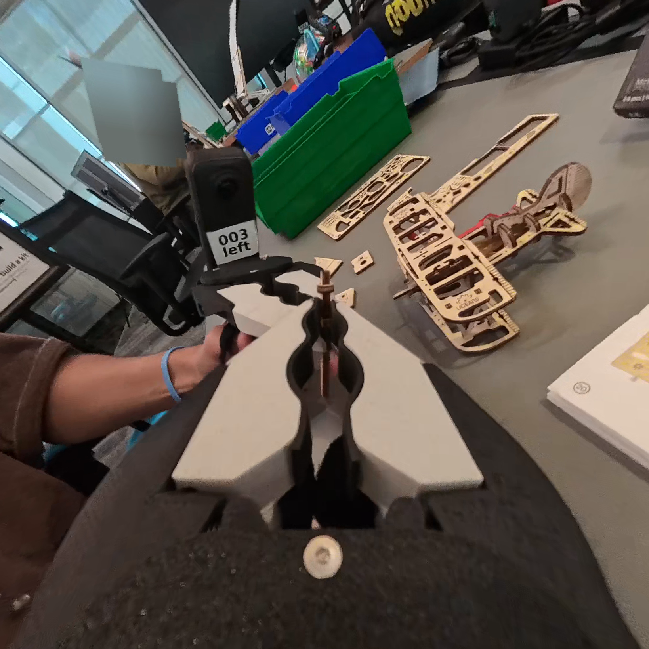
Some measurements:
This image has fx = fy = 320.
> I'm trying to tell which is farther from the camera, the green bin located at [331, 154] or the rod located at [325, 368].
The green bin.
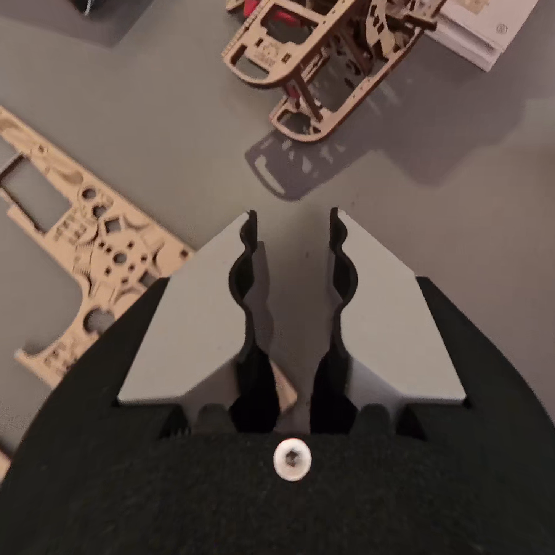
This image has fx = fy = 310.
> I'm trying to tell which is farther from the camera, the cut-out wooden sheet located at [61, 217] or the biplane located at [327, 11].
The cut-out wooden sheet.
